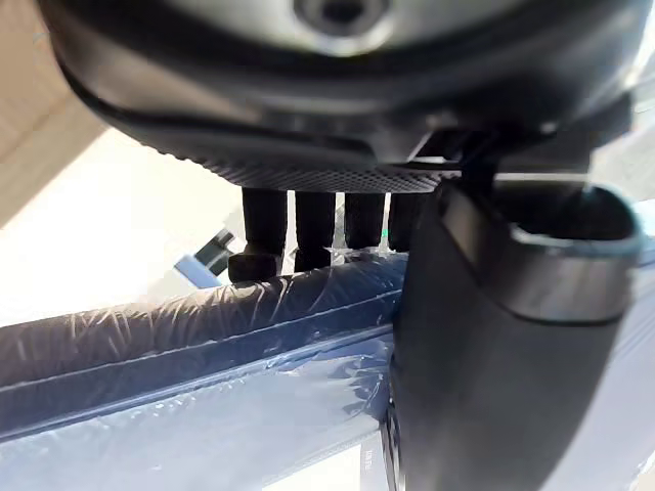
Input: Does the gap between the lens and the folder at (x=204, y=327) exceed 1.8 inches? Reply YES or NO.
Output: YES
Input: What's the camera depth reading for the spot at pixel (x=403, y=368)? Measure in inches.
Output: 2.8 inches
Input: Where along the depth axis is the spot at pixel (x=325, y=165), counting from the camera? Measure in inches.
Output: 2.4 inches
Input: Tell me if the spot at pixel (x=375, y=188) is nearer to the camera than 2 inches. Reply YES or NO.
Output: NO
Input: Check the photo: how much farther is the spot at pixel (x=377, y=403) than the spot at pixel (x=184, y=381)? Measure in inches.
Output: 0.8 inches
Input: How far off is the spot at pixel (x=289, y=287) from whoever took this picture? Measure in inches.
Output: 3.3 inches
